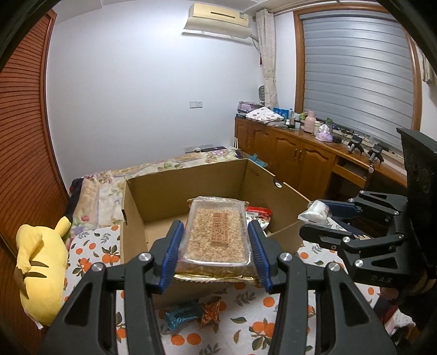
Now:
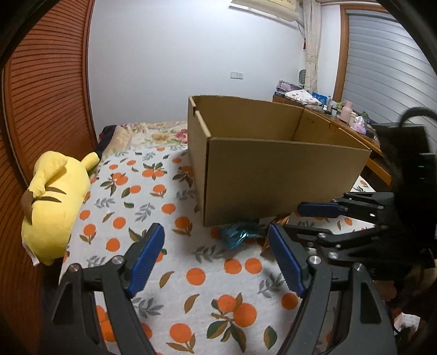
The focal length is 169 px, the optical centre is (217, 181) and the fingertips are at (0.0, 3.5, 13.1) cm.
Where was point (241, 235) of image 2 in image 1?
[178, 321]
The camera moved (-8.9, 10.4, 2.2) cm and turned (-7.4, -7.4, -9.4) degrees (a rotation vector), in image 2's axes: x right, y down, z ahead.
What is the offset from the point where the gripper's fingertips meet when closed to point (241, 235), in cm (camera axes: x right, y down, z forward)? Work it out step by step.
Match in image 1: (178, 321)
Lens distortion: too large to triangulate
Depth by eye: about 18.4 cm
Right of the camera: about 2.8 cm
Down from the camera: about 6.2 cm
Offset = (right, down, depth) - fingertips = (2.8, 6.2, 18.4) - (0.0, 3.5, 13.1) = (2.8, 2.7, 5.3) cm
Between the fingers? no
